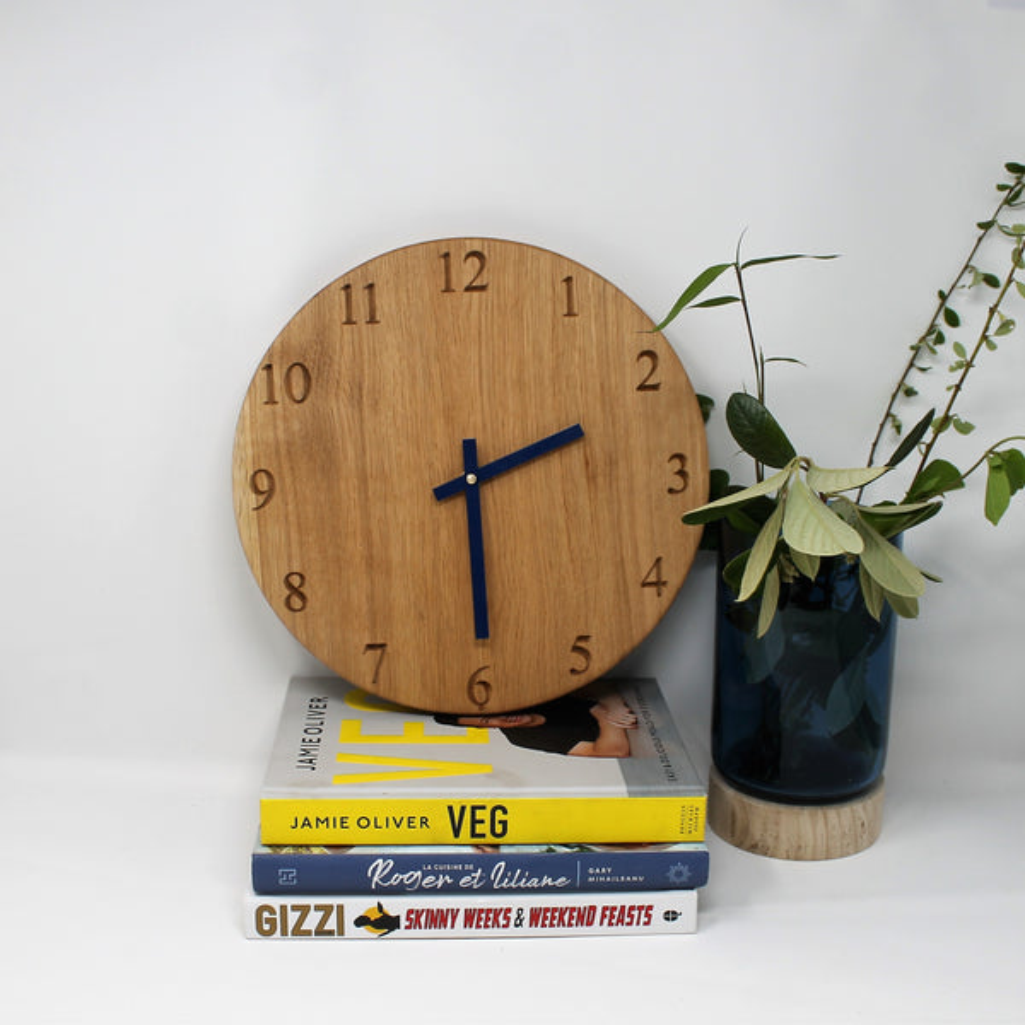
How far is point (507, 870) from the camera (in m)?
0.917
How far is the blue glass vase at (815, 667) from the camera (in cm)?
104.2
